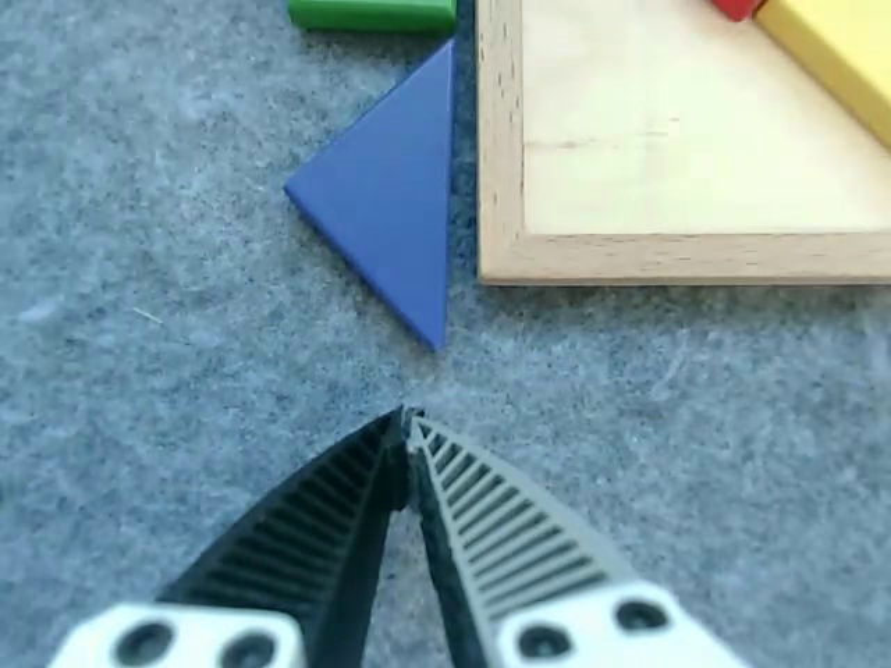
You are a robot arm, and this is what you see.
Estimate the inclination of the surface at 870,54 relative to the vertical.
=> 86 degrees
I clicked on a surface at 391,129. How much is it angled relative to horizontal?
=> 2 degrees
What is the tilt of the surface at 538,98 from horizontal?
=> 1 degree
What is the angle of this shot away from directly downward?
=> 5 degrees
